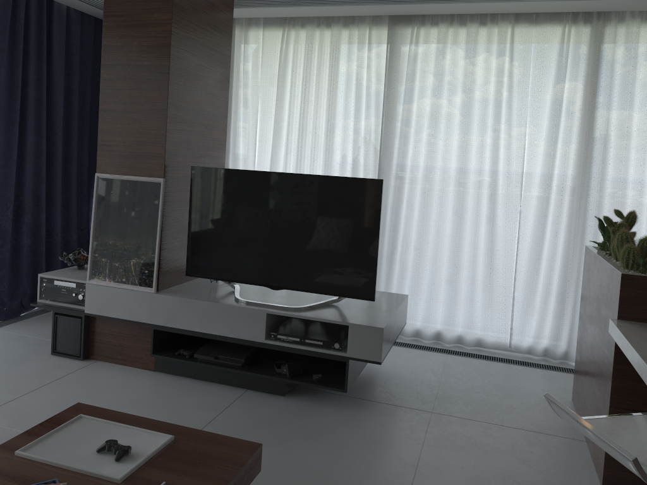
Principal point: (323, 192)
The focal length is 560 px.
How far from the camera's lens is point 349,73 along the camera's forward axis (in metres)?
4.58

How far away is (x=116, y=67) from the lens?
3490mm

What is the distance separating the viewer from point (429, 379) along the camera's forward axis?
3642 millimetres

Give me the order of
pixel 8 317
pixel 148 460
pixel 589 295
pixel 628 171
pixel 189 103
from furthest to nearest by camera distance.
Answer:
pixel 8 317
pixel 628 171
pixel 189 103
pixel 589 295
pixel 148 460

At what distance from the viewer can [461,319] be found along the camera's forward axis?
4.38m

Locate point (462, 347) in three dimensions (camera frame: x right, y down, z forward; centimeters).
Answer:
(108, 121, 436)

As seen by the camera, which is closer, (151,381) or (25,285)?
(151,381)

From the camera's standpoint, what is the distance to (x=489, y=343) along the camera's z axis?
14.1 feet

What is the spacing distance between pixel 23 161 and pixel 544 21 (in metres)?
4.16

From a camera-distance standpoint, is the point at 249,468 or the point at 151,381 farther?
the point at 151,381

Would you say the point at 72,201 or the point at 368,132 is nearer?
the point at 368,132

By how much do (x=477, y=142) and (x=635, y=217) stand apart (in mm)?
1549

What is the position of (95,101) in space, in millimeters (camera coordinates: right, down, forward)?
(-2122, -846, 5200)

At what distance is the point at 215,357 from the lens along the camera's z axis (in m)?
3.29

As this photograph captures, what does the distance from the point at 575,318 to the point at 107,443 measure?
343cm

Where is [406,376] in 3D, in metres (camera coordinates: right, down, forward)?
(0.54, 1.21, 3.66)

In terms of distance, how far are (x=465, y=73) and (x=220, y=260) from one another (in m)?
2.32

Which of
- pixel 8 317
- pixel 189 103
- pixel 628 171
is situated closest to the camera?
pixel 189 103

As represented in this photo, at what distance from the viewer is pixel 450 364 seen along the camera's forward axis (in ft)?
12.9

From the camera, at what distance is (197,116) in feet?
12.2

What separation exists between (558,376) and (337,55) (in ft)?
9.60

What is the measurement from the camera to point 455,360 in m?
4.04

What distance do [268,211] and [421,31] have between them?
2.06 metres
